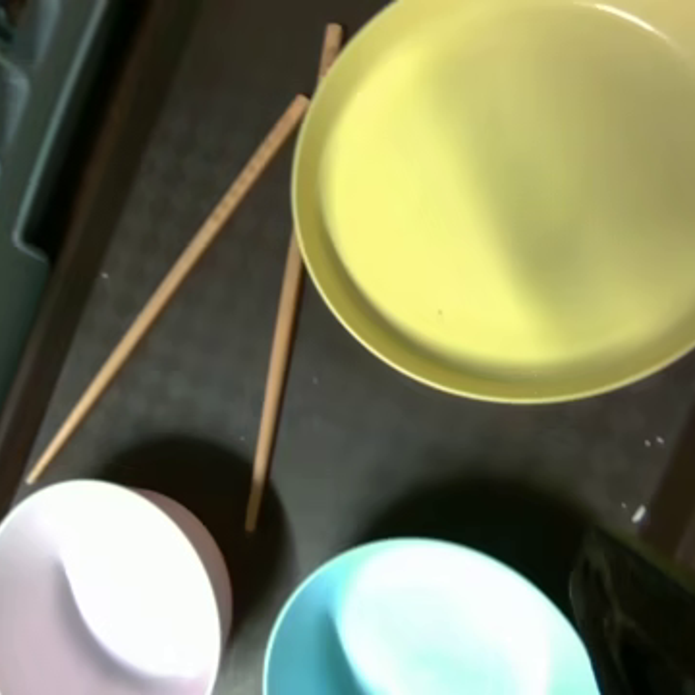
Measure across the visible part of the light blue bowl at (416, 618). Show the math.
Real size ≈ 10.1 cm
Edges: (278, 616), (562, 616)
Size in the image = 562 - 278 = 284 px
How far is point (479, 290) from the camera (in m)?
0.267
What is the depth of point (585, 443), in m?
0.252
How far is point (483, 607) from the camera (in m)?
0.251
